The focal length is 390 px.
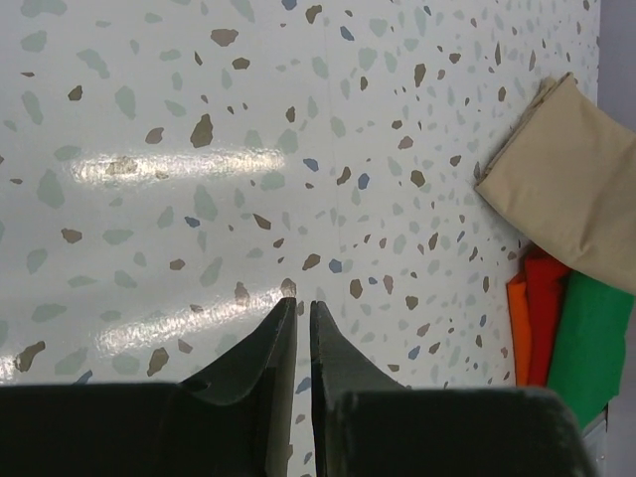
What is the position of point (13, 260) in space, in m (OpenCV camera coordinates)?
(-0.179, 0.011, 0.220)

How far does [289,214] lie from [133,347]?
14.9cm

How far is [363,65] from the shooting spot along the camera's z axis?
34.3 cm

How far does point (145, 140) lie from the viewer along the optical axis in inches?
9.94

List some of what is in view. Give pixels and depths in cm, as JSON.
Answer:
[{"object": "tan shirt", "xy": [566, 168], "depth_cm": 46.2}]

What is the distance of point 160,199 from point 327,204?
136 mm

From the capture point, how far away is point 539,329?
48.8 centimetres

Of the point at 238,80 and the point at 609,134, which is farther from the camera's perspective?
the point at 609,134

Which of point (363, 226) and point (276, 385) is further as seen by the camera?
point (363, 226)

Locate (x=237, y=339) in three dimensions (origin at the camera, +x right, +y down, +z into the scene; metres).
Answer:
(-0.068, 0.076, 0.300)

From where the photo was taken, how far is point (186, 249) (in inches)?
10.74

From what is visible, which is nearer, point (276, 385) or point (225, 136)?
point (276, 385)

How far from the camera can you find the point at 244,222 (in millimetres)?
296

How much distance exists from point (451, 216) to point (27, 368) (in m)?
0.389

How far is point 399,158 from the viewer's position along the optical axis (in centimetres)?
37.7

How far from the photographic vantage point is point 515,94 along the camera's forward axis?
1.554 feet

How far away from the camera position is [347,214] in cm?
34.8
